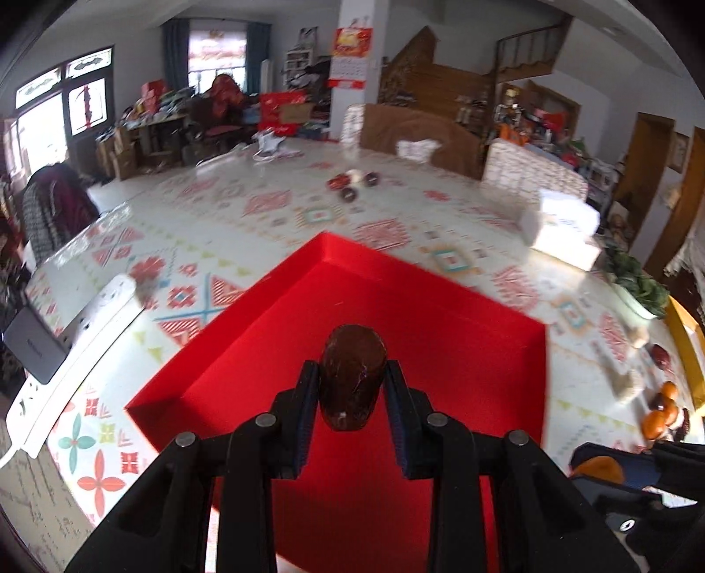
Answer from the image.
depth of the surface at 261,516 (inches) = 1.7
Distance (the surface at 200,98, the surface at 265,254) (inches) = 136.8
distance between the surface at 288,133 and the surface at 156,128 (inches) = 90.1
